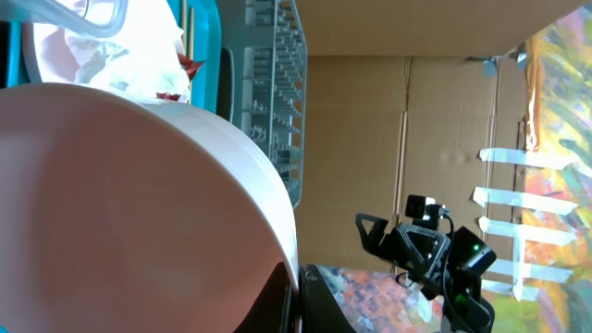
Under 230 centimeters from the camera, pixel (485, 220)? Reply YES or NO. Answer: YES.
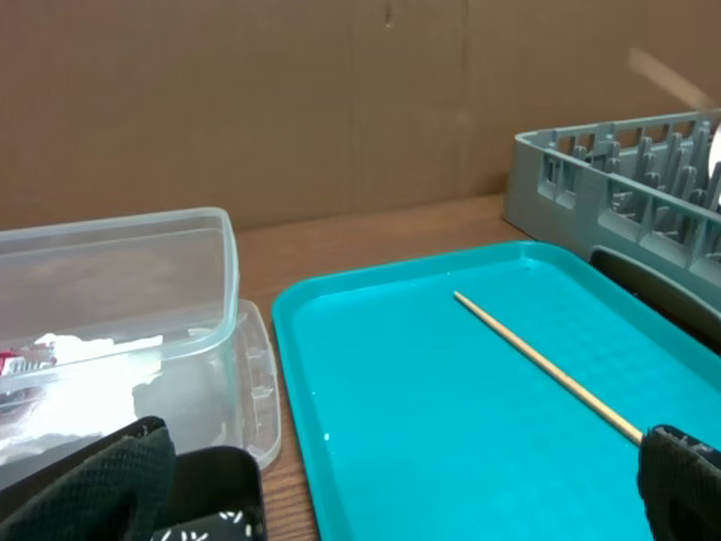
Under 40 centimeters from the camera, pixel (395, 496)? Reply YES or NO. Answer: YES.
